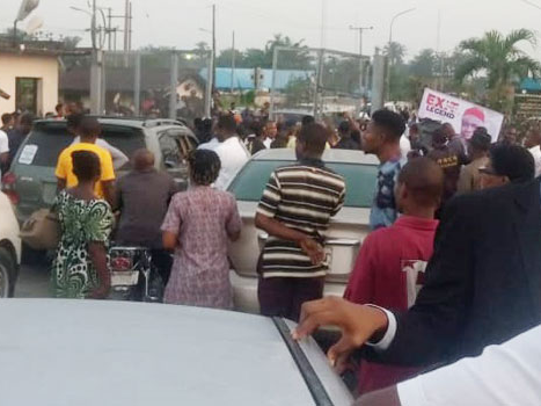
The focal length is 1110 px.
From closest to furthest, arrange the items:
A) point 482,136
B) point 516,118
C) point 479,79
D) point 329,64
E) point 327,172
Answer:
point 327,172
point 482,136
point 329,64
point 516,118
point 479,79

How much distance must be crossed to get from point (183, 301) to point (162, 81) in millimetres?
15129

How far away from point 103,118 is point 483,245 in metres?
8.93

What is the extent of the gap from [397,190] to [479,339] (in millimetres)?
1963

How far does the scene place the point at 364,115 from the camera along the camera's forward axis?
32175mm

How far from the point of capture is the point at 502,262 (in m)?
2.95

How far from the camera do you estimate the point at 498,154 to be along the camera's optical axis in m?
6.41

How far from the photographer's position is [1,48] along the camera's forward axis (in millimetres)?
32506

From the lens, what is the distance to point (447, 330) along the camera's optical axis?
3109mm

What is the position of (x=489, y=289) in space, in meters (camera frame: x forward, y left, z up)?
(2.97, -0.59, -0.23)

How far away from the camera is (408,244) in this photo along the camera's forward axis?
446cm

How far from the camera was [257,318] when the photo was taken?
2.80 m

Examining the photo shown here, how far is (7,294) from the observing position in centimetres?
862

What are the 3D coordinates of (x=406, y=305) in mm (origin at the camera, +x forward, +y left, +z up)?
(4376, -535, -405)

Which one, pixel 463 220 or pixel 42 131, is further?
pixel 42 131

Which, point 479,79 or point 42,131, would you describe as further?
point 479,79

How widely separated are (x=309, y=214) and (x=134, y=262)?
1.99 meters

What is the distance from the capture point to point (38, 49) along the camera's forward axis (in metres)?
34.0

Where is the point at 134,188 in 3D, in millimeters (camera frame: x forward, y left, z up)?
(8122, 992, 106)

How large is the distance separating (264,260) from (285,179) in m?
0.50

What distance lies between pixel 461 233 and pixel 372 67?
20.0 metres

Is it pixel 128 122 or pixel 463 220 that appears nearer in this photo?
pixel 463 220

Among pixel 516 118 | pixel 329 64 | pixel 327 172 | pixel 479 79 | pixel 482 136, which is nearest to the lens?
pixel 327 172
